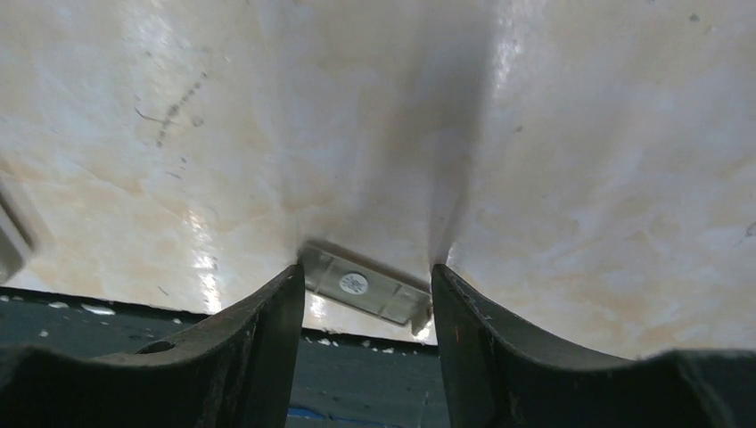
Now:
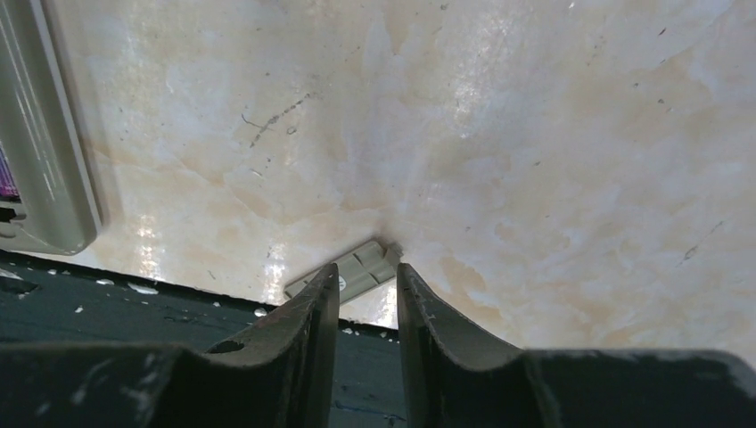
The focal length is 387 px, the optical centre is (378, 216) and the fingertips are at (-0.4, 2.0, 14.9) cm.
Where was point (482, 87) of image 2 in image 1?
[424, 34]
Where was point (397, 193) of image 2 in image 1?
[343, 185]
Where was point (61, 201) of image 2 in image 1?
out of view
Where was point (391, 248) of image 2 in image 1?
[353, 249]
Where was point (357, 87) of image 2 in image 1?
[260, 57]
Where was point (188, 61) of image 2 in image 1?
[53, 51]
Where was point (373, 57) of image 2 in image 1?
[271, 13]
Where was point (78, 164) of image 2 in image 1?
out of view
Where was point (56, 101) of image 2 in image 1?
out of view
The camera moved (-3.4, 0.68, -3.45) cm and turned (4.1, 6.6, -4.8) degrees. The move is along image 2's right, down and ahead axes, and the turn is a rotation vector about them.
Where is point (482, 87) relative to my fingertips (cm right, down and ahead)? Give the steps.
In image 1: (424, 34)
Lens distortion: small
Without the rotation = (424, 34) rotated by (-4.1, -6.6, 4.8) degrees = (392, 71)
Shift in x = 392 - 482 = -90 px
Pixels from centre = 392 - 378 = 14 px
Depth = (focal length · move right - pixels from centre · move ahead) / shift = (387 · (-3.4) - 14 · (-3.45)) / (-90) = (-1315.8 - (-48.3)) / (-90) = -1267.5 / (-90) = 14.1 cm
Right of the camera = (x - centre x) · depth / focal length = (482 - 378) · 14.1 / 387 = 3.8 cm
Down from the camera = (y - centre y) · depth / focal length = (87 - 216) · 14.1 / 387 = -4.7 cm
Offset = (right, down, depth) - fingertips = (3.8, -4.7, 14.1) - (-0.4, 2.0, 14.9) = (4.2, -6.7, -0.8) cm
Between the fingers? no
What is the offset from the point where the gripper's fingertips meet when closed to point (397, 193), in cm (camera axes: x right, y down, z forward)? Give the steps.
In image 1: (343, 185)
Lens distortion: small
Without the rotation = (343, 185) rotated by (-4.1, -6.6, 4.8) degrees = (299, 208)
Shift in x = 299 - 397 = -98 px
Pixels from centre = 299 - 378 = -79 px
Depth = (focal length · move right - pixels from centre · move ahead) / shift = (387 · (-3.4) - (-79) · (-3.45)) / (-98) = (-1315.8 - 272.55) / (-98) = -1588.35 / (-98) = 16.2 cm
Right of the camera = (x - centre x) · depth / focal length = (397 - 378) · 16.2 / 387 = 0.8 cm
Down from the camera = (y - centre y) · depth / focal length = (193 - 216) · 16.2 / 387 = -1.0 cm
Offset = (right, down, depth) - fingertips = (0.8, -1.0, 16.2) - (-0.4, 2.0, 14.9) = (1.2, -3.0, 1.3) cm
Between the fingers? no
